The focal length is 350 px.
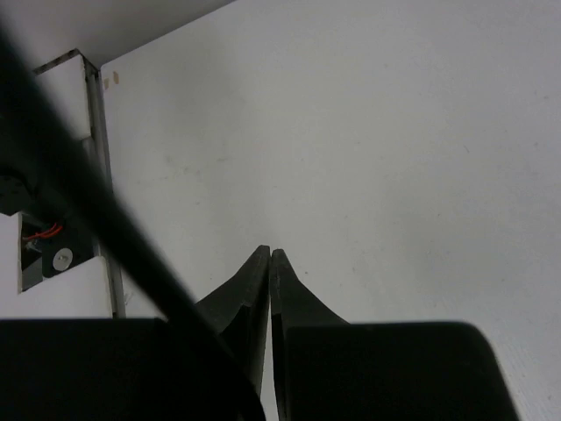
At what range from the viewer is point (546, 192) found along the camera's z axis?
0.330 meters

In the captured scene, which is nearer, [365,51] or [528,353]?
[528,353]

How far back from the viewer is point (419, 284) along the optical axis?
329 mm

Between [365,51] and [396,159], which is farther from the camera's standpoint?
[365,51]

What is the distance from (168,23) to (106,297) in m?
0.508

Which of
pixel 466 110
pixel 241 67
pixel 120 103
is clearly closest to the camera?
pixel 466 110

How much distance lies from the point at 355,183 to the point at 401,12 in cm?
25.7

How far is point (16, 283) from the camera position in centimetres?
45.6

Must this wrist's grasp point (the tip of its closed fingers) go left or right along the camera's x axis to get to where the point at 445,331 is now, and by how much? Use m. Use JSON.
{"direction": "right", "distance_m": 0.021}

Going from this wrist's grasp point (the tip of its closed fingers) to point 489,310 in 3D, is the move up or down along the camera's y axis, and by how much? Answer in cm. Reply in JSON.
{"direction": "down", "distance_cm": 6.8}

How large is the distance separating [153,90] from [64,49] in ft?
0.779

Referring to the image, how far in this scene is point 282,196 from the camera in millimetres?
402

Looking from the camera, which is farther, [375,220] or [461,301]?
[375,220]

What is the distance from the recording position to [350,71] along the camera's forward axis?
17.43 inches

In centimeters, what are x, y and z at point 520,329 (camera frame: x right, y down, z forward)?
(20.5, 10.0, 29.5)

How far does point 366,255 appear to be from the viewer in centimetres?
35.2

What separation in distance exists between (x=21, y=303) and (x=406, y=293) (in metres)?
0.469

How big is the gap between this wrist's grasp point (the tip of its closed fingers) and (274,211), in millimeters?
250

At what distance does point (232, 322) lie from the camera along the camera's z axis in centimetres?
7.5

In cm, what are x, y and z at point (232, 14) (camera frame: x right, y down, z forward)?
(-7.8, -31.4, 54.4)

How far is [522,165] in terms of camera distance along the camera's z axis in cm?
34.5

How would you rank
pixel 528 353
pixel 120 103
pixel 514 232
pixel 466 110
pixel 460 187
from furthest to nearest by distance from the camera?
1. pixel 120 103
2. pixel 466 110
3. pixel 460 187
4. pixel 514 232
5. pixel 528 353

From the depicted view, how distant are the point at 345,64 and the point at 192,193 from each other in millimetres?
259

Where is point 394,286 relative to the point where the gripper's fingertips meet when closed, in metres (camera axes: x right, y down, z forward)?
(0.114, 0.052, 0.185)

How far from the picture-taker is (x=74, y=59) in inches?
23.94

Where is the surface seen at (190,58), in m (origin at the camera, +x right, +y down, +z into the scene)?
(-0.142, -0.239, 0.532)

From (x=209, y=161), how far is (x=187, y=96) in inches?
4.99
